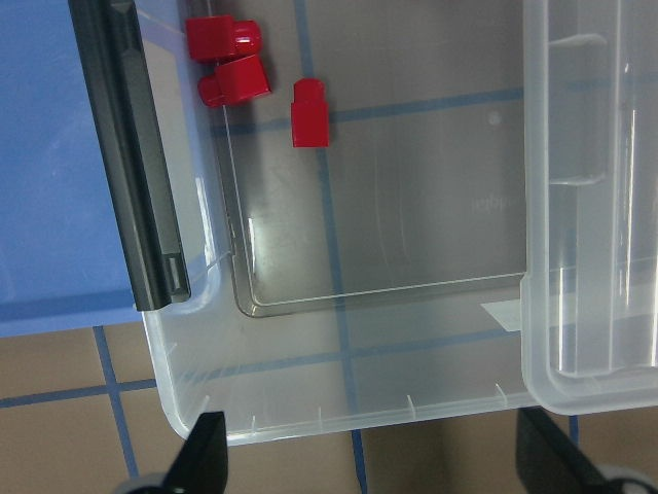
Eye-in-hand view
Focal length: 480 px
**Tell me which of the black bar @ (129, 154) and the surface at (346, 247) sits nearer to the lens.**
black bar @ (129, 154)

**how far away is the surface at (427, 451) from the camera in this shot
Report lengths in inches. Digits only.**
20.3

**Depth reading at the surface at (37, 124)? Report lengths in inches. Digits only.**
16.6

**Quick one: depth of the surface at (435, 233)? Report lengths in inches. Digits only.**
18.2

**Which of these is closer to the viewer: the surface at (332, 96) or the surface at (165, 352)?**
surface at (165, 352)

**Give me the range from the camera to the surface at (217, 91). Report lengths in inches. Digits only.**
15.5

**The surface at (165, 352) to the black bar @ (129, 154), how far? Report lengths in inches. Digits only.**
4.7

